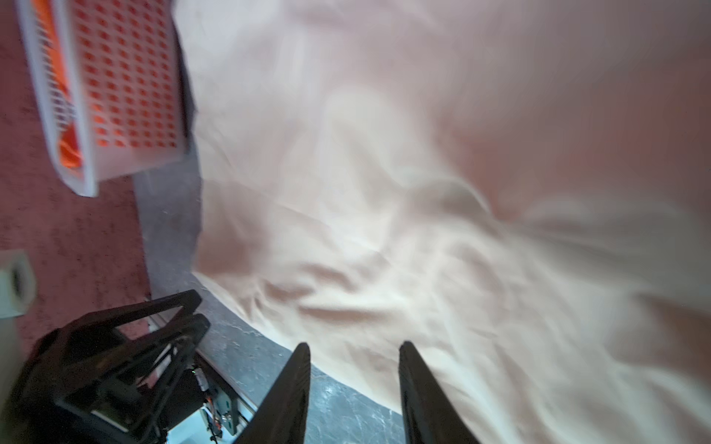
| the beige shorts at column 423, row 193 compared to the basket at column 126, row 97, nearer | the beige shorts |
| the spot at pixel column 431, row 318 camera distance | 6 inches |
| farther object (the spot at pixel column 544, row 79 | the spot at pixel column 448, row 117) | the spot at pixel column 448, row 117 |
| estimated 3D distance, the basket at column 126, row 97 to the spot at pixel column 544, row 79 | 14 inches |
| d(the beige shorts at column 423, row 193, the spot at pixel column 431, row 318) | 3 inches |
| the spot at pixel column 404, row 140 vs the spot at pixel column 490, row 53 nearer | the spot at pixel column 490, row 53 |
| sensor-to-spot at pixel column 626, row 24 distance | 4 inches |
